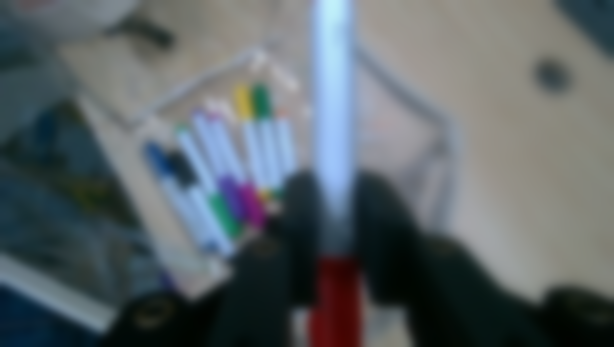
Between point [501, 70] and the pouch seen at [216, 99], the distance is 35.7 cm.
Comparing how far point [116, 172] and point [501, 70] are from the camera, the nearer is point [116, 172].
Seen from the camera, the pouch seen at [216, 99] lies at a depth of 36.2 cm.
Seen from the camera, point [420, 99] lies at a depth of 37.9 cm.
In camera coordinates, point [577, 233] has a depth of 34.3 cm.
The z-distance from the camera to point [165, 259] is 31.2 cm.
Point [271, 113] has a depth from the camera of 36.1 cm.
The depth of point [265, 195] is 32.1 cm.
